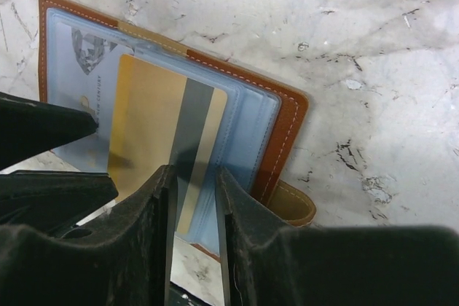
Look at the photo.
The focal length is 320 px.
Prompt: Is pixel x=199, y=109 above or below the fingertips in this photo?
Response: above

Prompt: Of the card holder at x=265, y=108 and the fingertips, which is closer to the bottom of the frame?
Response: the fingertips

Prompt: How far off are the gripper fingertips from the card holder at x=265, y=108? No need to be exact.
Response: 5 centimeters

